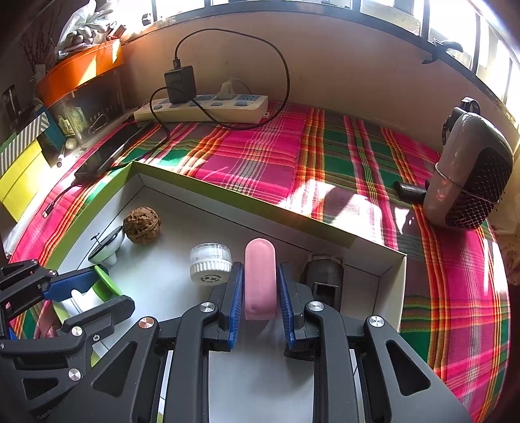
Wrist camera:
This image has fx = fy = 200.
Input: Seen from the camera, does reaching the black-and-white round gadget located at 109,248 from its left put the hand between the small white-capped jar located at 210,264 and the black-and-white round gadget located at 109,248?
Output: no
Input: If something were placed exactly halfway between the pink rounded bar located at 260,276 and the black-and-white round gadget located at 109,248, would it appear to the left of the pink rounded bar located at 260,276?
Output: yes
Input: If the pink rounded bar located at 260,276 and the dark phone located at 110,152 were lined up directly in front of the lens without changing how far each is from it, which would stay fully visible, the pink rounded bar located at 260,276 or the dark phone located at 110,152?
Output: the pink rounded bar
